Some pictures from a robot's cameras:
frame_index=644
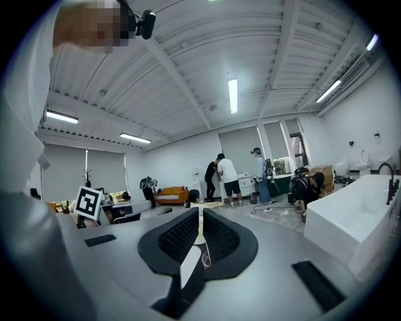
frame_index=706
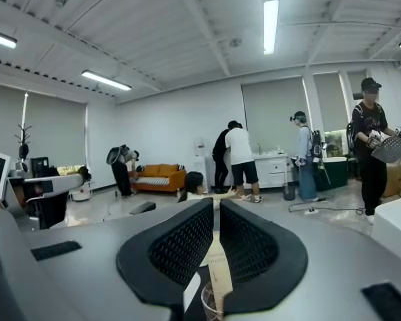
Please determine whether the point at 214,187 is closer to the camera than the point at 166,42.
no
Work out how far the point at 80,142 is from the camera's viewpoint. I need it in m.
3.65 metres
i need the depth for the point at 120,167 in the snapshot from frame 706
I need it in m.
3.32 metres
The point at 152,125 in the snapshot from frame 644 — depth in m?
2.76 metres
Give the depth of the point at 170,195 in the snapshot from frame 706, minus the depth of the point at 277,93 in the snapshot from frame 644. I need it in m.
1.56 metres
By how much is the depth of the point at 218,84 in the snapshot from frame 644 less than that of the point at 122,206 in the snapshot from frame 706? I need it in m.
1.27 metres
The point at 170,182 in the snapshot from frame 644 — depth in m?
3.99 metres
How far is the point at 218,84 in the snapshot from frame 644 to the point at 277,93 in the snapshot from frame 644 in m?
1.79 metres
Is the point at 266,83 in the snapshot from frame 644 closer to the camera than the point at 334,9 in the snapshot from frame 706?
no
